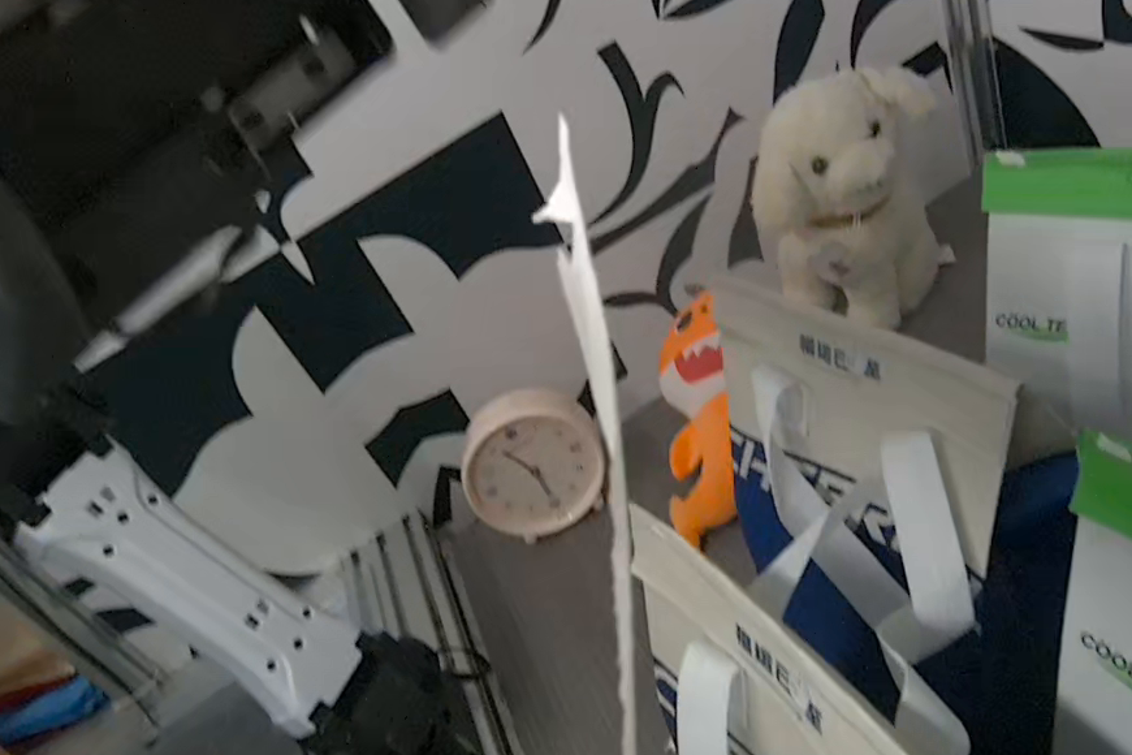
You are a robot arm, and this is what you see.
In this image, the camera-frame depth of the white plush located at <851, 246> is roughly 74.3cm.
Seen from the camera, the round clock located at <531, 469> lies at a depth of 75.6cm.
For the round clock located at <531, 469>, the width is 12.4cm.
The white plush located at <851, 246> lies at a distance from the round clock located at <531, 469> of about 32.7cm.
